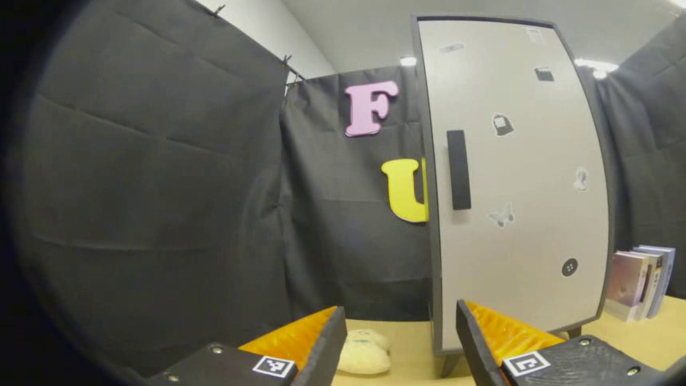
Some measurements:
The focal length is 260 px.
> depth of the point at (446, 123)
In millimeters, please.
About 428 millimeters
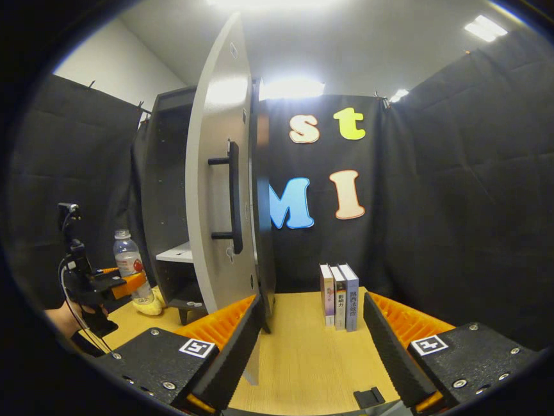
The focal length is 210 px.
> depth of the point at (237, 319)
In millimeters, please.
About 116 millimeters
